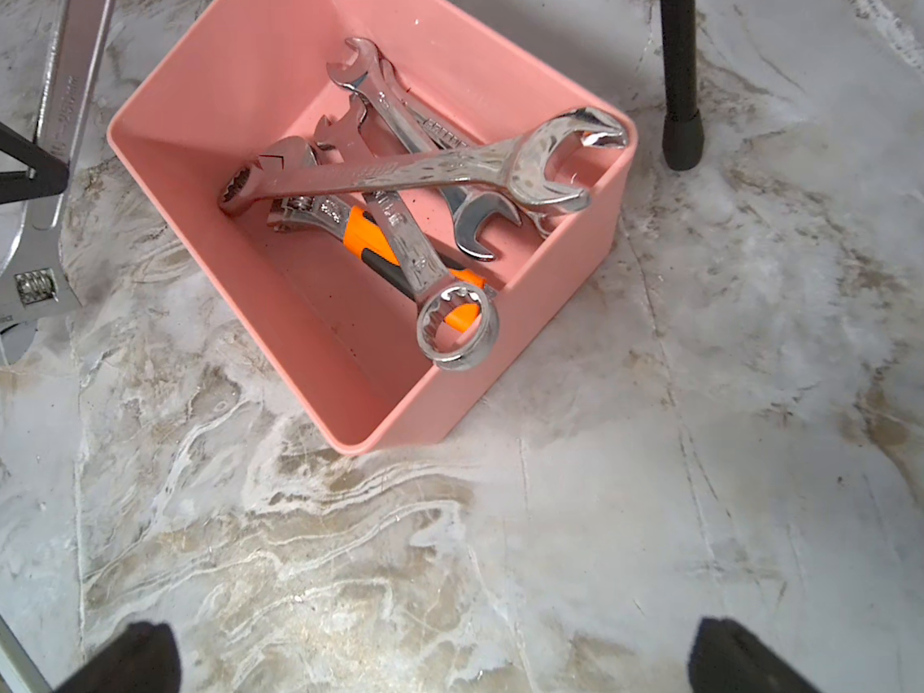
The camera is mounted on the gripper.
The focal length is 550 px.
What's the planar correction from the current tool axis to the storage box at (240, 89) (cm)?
left: 11.8cm and up: 6.5cm
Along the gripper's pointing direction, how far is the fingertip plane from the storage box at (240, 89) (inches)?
11.0in
